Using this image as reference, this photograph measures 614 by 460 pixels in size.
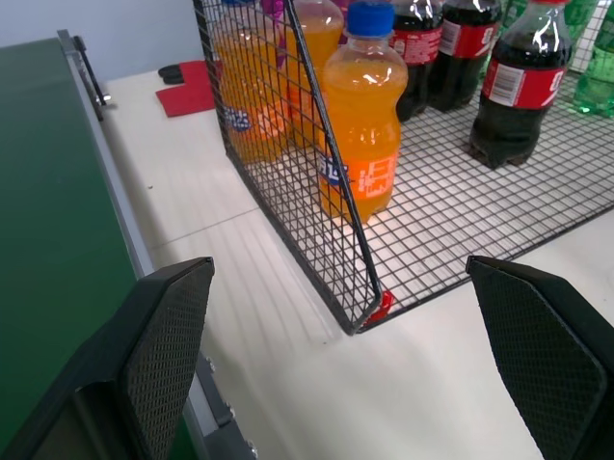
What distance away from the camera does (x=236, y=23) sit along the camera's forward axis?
11.66 inches

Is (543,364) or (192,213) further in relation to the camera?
(192,213)

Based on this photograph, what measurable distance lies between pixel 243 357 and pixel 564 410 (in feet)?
0.63

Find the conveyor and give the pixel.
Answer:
[45, 238]

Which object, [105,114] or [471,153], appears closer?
[471,153]

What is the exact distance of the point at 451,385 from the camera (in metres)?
0.21

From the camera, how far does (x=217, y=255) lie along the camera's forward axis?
0.30 m

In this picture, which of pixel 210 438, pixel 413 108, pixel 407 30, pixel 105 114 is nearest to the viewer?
pixel 210 438

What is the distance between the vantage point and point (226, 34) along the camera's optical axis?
0.30 metres

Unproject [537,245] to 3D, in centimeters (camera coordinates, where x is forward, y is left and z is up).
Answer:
(28.8, -17.7, -1.2)

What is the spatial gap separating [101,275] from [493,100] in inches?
12.89

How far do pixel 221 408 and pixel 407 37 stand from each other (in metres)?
0.36

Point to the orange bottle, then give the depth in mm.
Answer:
[363, 123], 256 mm

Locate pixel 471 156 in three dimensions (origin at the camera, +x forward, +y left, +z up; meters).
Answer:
(0.379, -0.165, 0.073)

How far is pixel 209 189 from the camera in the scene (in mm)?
360

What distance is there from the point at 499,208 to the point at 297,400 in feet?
0.76

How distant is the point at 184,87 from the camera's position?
517mm

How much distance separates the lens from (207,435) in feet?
0.45

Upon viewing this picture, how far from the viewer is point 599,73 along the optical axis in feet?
1.31
